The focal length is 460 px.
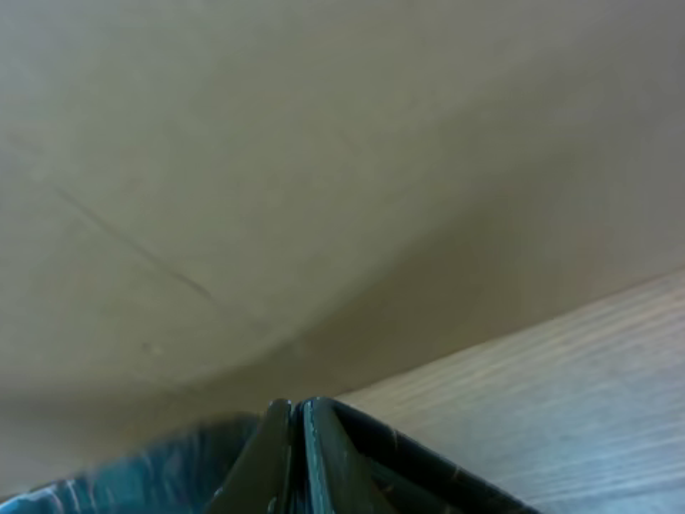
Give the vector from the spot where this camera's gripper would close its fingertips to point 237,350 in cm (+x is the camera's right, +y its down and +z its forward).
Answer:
(-9.8, 6.0, 36.8)

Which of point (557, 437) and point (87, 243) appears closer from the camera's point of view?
point (87, 243)

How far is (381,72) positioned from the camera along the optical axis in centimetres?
26.0

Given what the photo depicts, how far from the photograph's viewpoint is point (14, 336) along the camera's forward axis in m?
0.384

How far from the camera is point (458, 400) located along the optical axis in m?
0.515

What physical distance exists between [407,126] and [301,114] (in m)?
0.067

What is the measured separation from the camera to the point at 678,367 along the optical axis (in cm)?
43.9

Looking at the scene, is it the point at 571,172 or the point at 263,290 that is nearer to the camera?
the point at 571,172

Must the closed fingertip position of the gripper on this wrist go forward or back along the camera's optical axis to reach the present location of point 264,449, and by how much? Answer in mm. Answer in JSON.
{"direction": "back", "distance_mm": 25}

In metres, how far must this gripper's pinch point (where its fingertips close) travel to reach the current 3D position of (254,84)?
0.207

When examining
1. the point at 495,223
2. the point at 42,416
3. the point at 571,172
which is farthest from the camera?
the point at 42,416

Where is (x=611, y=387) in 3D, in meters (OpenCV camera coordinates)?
(0.249, 0.122, 0.455)

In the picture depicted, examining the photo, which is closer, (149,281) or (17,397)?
(149,281)

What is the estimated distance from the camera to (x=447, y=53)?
258mm

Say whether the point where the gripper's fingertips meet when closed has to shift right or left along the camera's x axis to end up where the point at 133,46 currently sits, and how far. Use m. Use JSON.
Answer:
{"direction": "left", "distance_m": 0.096}

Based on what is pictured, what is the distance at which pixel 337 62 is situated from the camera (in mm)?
250

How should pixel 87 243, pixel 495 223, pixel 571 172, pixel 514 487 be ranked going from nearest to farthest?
pixel 87 243, pixel 571 172, pixel 495 223, pixel 514 487

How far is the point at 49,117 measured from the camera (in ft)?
0.791

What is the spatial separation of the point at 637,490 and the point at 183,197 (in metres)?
0.433

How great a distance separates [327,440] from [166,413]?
0.549m

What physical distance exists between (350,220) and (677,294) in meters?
0.341

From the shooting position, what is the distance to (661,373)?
0.442m

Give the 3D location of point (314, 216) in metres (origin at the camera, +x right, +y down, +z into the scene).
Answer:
(-0.021, -0.030, 0.336)

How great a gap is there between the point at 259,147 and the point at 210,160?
3.2 centimetres

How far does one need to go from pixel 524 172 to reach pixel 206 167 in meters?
0.220

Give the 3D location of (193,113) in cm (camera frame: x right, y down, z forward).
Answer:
(-8.5, -8.2, 25.7)

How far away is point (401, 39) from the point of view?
0.247 m
